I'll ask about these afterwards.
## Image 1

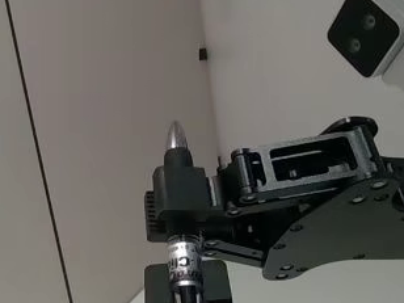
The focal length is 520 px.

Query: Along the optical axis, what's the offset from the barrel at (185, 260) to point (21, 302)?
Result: 29.2 centimetres
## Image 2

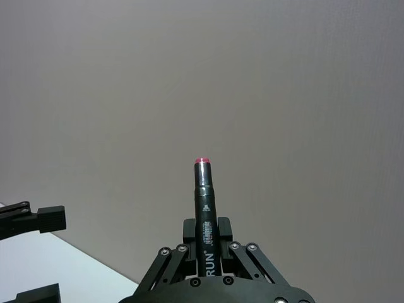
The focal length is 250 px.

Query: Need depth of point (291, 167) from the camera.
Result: 26.3 centimetres
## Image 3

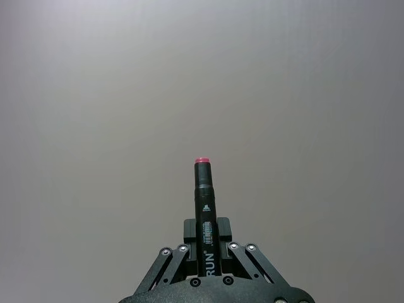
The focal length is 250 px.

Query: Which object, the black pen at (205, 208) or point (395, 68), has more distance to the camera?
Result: point (395, 68)
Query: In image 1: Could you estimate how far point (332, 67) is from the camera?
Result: 75.2 centimetres
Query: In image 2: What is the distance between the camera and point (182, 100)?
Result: 33.3 centimetres
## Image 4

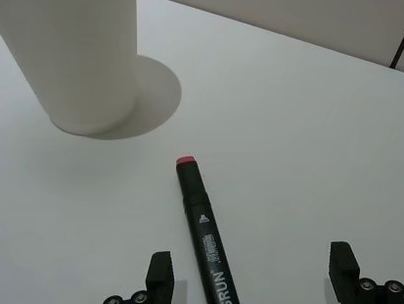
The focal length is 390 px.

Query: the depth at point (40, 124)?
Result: 28.7 centimetres
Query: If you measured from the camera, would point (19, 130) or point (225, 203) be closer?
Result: point (225, 203)
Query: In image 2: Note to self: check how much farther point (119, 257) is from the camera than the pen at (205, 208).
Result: 26.7 centimetres
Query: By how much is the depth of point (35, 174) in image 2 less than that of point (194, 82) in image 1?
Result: 24.2 centimetres
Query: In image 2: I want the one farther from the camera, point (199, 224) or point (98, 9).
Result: point (98, 9)
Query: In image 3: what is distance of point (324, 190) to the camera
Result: 26.3 centimetres
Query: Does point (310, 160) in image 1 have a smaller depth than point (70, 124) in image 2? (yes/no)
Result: yes
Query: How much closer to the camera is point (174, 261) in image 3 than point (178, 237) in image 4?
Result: 10.8 centimetres
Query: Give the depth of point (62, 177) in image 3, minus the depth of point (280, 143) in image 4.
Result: 21.0 centimetres
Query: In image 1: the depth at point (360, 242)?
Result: 22.9 centimetres
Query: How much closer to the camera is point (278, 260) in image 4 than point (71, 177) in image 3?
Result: 25.0 centimetres
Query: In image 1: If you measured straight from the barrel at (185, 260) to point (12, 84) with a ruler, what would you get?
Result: 34.0 centimetres
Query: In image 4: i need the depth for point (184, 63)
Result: 33.1 centimetres
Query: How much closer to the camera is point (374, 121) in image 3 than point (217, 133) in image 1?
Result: 62.3 centimetres
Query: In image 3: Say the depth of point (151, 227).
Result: 37.5 centimetres
